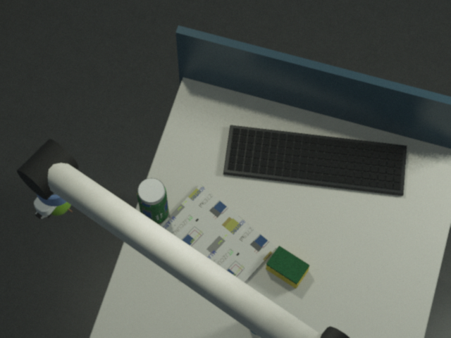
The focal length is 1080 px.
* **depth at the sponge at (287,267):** 2.48 m
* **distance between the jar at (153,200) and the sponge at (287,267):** 0.34 m
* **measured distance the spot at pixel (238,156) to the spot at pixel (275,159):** 0.09 m
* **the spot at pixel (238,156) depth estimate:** 2.62 m
